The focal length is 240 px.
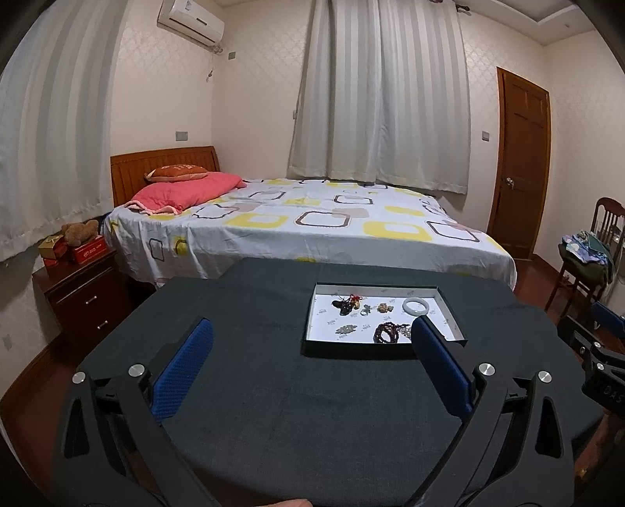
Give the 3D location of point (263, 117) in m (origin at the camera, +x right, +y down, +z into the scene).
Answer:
(-0.475, -1.289, 2.025)

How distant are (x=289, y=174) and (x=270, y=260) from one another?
157.9cm

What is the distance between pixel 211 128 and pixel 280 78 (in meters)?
0.880

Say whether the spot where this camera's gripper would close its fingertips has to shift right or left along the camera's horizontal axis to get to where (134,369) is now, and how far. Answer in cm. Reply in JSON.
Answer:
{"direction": "left", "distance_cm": 6.4}

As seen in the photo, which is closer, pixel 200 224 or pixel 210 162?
pixel 200 224

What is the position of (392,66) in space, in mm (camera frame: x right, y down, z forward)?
(691, -1603, 1545)

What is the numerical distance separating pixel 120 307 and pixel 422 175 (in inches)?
93.64

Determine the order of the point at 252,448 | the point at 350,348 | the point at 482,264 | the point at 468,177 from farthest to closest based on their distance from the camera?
1. the point at 468,177
2. the point at 482,264
3. the point at 350,348
4. the point at 252,448

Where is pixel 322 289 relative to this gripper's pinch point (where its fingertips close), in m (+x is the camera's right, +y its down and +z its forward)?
(0.023, 0.061, 0.471)

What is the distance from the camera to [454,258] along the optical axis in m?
0.749

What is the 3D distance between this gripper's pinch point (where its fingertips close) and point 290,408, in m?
0.276

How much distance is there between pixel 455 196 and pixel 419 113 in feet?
2.788

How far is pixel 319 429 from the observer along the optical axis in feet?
0.909

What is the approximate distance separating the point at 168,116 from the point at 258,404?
2127 mm

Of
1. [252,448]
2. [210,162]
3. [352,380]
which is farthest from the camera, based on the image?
[210,162]

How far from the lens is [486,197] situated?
6.255 feet

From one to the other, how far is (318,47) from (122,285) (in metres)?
2.375

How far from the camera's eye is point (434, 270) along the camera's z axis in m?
0.766

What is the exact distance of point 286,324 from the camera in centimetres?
49.9

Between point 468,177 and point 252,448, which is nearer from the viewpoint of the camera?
point 252,448

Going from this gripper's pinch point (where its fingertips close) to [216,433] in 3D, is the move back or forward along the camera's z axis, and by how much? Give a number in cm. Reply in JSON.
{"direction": "forward", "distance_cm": 12.4}

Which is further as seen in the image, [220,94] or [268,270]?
[220,94]

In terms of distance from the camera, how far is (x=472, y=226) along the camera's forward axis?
2053 mm

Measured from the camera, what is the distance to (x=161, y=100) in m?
1.353

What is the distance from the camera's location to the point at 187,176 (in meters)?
1.368

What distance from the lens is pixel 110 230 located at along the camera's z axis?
38.87 inches

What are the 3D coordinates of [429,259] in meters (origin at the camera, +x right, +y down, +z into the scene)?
(0.405, 0.027, 0.766)
